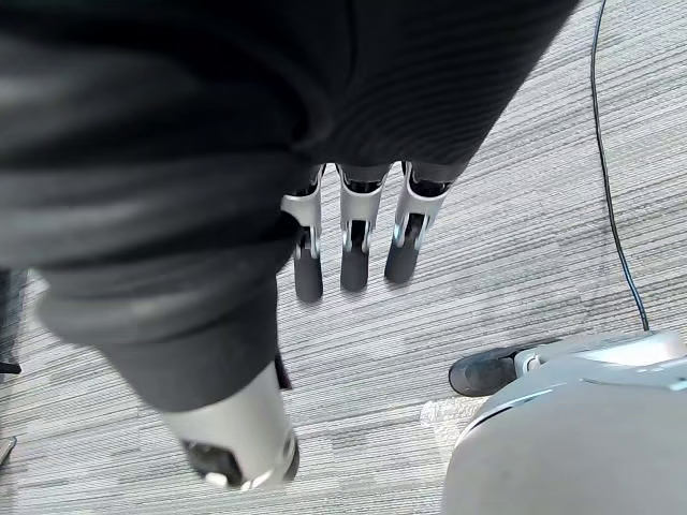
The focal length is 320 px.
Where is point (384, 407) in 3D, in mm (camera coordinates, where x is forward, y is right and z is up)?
(562, 87, -235)

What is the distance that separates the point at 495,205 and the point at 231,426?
0.57m

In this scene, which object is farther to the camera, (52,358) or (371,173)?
(52,358)

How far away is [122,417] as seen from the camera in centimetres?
79.2

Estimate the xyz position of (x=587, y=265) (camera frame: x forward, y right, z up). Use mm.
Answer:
(479, 375, 9)

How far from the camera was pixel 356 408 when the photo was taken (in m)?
0.58

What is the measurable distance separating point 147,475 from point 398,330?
676 mm

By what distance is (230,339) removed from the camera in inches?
2.27

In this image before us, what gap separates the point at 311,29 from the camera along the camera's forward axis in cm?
3.7

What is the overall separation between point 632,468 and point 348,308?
0.50m

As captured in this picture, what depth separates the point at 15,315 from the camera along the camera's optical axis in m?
0.98

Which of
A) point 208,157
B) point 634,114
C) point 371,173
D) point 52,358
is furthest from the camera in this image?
point 52,358

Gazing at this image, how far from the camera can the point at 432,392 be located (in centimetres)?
53.6

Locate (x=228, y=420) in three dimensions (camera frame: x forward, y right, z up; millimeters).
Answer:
(64, -21, -29)

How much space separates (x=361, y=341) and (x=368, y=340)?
14 millimetres

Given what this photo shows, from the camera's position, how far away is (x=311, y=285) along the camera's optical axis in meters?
0.16

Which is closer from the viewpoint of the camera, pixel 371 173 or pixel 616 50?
pixel 371 173

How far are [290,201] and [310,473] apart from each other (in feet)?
2.08

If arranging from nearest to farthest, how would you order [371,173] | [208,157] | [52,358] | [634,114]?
[208,157], [371,173], [634,114], [52,358]

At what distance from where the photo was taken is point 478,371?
19.30 inches

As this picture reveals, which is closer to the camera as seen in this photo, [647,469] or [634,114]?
[647,469]

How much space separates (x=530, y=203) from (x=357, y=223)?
489mm

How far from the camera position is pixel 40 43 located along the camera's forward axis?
0.102 ft
